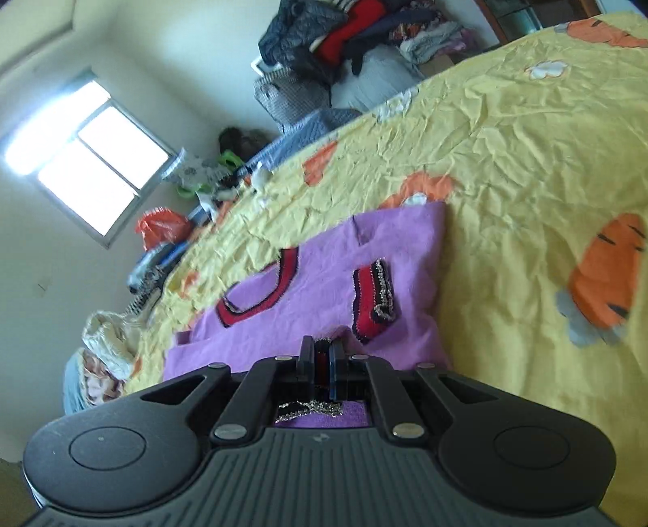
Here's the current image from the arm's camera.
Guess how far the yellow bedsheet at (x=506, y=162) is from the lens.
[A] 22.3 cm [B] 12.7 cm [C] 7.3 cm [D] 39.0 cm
A
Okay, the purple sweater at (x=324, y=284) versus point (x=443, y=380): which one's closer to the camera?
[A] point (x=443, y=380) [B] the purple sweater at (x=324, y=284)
A
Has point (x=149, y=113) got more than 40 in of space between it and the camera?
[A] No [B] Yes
B
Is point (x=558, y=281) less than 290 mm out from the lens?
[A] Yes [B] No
A
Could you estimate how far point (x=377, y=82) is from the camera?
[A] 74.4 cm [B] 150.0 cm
B
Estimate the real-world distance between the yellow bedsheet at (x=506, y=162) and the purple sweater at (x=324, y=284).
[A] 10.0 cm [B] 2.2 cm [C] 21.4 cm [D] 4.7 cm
C
